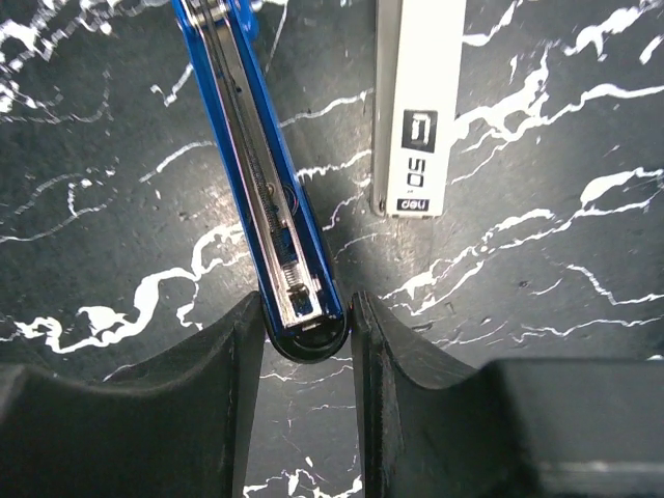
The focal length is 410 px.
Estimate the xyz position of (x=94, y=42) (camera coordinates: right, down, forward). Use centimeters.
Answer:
(-11.2, -9.9, 19.0)

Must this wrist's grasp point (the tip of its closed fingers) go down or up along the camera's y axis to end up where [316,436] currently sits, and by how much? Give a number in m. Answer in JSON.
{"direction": "down", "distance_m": 0.083}

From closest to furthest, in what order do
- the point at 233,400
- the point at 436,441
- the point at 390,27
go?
the point at 436,441, the point at 233,400, the point at 390,27

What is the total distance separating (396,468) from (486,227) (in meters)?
0.15

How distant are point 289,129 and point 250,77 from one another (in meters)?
0.04

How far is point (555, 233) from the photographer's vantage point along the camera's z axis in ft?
0.66

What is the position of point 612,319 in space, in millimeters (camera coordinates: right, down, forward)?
(144, 34, 208)

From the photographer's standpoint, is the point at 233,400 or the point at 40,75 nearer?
the point at 233,400

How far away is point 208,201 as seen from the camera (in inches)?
7.93

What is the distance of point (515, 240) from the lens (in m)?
0.20

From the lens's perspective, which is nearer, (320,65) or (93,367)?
(320,65)

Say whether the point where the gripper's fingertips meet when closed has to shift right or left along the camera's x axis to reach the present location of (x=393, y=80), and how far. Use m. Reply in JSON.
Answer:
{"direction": "right", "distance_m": 0.031}

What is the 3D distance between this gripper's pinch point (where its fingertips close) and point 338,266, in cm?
5.8

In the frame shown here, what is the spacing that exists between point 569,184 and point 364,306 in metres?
0.14

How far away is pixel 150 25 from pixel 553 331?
0.814 ft

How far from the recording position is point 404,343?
0.09 m

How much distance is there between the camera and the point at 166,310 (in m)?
0.21

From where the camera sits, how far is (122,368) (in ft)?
0.71

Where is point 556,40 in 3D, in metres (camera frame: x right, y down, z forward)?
(0.104, -0.098, 0.187)

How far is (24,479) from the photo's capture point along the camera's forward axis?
31 millimetres

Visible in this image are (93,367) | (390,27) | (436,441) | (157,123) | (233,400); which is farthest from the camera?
(93,367)

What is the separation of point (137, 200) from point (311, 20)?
4.74 inches

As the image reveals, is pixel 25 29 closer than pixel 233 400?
No

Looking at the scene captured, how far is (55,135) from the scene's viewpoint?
0.20 meters

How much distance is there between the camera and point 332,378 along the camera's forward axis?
0.705ft

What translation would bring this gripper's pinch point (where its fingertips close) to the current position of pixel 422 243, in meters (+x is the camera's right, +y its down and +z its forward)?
(0.053, -0.021, 0.054)

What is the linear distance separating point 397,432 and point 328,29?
0.18 m
